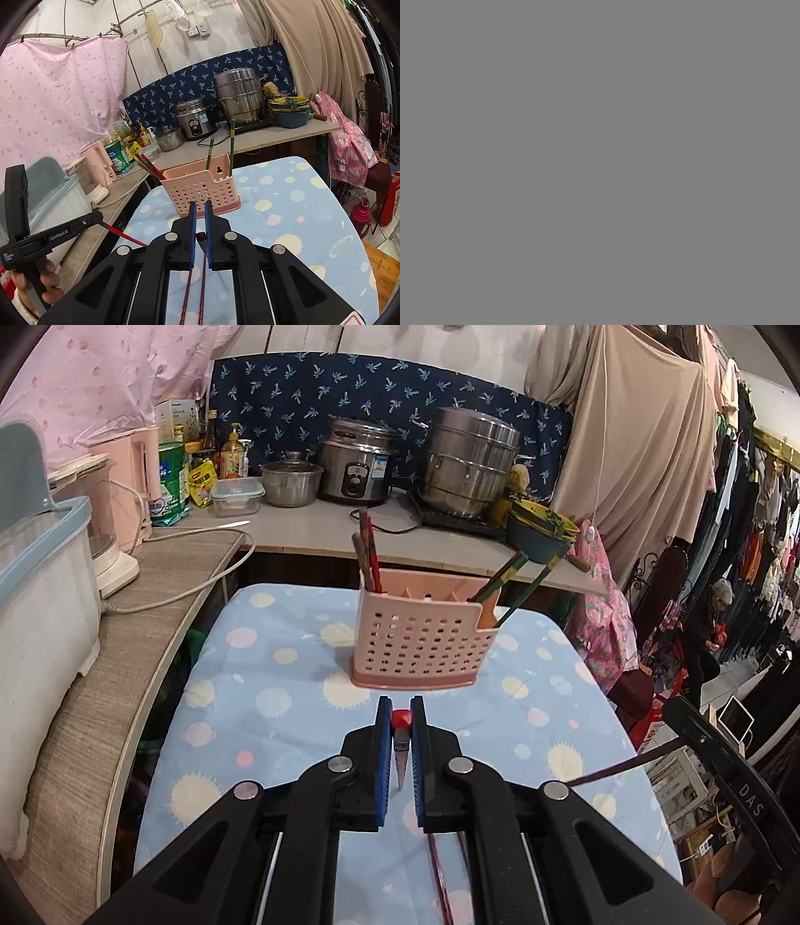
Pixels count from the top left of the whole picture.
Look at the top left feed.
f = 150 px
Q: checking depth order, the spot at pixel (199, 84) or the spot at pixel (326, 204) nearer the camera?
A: The spot at pixel (326, 204)
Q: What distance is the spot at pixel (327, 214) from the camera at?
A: 26.5 cm
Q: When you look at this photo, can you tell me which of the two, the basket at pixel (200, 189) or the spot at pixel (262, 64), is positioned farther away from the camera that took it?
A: The spot at pixel (262, 64)
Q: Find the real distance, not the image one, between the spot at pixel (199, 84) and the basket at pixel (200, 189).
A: 98.5 cm
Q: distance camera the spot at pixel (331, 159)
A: 69.0 cm
